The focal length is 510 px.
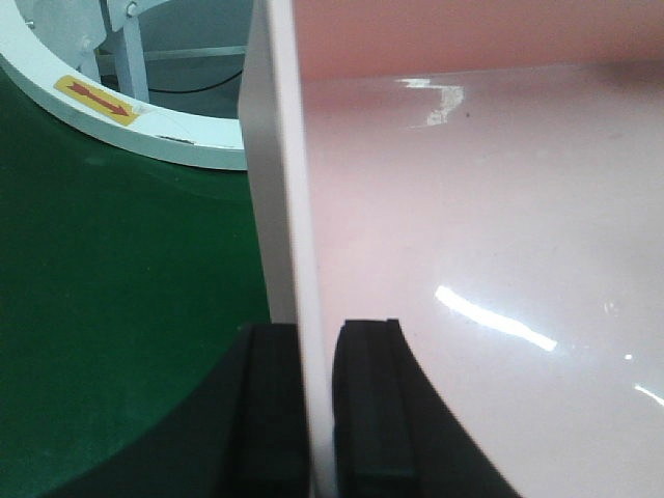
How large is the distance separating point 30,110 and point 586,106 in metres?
0.503

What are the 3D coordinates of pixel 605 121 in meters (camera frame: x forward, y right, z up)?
(0.236, 0.129, 0.048)

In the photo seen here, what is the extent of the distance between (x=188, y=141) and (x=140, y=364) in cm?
20.2

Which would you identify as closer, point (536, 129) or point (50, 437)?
point (536, 129)

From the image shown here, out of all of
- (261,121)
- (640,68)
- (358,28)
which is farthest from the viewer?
(640,68)

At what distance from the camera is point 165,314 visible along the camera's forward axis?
0.420 m

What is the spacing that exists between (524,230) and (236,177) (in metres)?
0.337

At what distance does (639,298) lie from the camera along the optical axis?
0.225 metres

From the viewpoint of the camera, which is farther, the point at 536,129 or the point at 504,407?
the point at 536,129

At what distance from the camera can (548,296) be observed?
220 millimetres

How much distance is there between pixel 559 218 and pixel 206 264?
30.7 cm

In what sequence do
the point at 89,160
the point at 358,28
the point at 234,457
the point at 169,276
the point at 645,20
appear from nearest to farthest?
the point at 234,457, the point at 358,28, the point at 645,20, the point at 169,276, the point at 89,160

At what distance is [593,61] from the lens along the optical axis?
239mm

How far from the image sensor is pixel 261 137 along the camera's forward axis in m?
0.153

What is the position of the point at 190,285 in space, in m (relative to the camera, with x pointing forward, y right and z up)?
(0.437, -0.111, -0.051)

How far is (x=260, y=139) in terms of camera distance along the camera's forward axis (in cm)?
15.7

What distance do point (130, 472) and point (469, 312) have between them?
0.563 ft

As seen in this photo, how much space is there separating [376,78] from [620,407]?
0.168 meters

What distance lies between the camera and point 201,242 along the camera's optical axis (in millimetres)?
462

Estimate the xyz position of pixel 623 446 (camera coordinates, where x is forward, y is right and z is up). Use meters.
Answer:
(0.200, 0.117, -0.085)

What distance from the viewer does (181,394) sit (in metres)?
0.387

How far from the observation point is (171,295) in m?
0.430

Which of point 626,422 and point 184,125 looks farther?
point 184,125
